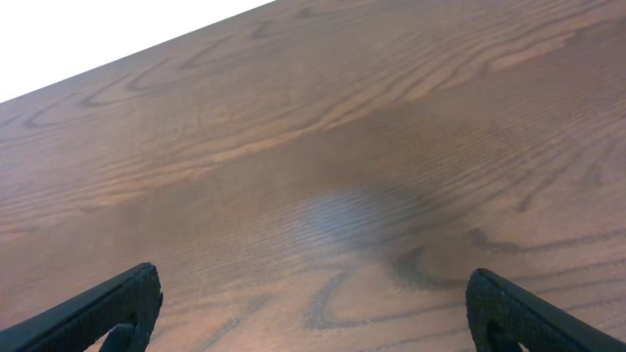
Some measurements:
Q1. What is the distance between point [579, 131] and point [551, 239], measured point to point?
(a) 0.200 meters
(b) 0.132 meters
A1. b

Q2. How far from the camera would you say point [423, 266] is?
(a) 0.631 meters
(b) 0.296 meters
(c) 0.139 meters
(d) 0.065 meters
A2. b

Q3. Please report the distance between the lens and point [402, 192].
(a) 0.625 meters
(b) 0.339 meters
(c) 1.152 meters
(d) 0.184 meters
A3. b

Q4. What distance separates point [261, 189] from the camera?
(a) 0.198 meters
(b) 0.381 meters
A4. b

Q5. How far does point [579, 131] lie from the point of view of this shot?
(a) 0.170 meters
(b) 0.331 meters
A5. b

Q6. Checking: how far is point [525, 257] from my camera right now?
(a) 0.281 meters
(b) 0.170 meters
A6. a

